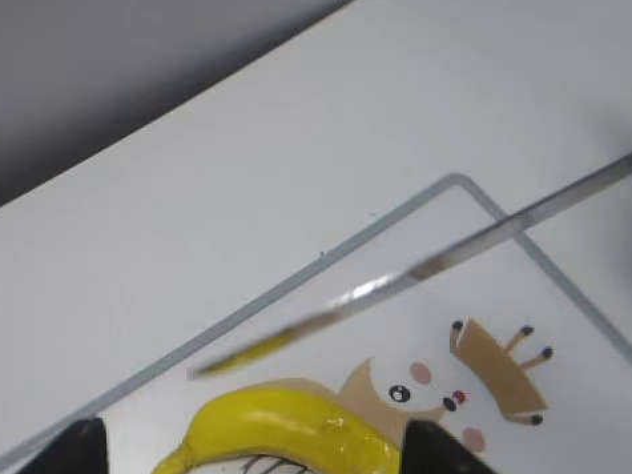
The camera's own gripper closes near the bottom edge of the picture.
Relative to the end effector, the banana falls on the right.
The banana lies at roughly three hundred seventeen millimetres from the camera.
